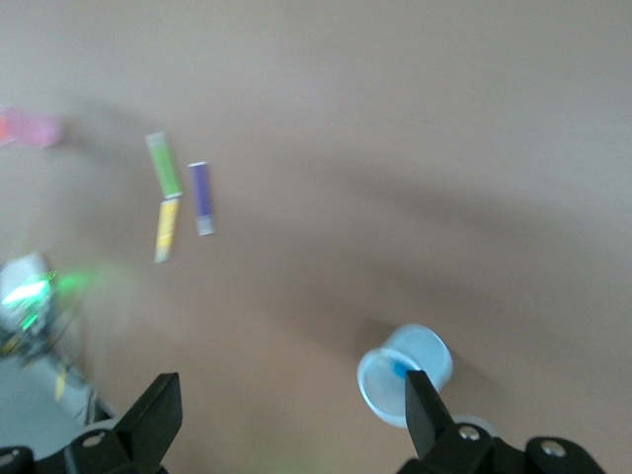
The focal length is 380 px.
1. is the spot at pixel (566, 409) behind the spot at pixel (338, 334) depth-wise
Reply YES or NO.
NO
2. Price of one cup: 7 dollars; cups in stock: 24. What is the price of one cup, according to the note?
One cup costs 7 dollars.
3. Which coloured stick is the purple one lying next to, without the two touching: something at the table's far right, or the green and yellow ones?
The purple stick is lying next to the green and yellow ones.
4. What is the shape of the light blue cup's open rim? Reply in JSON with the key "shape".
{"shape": "round"}
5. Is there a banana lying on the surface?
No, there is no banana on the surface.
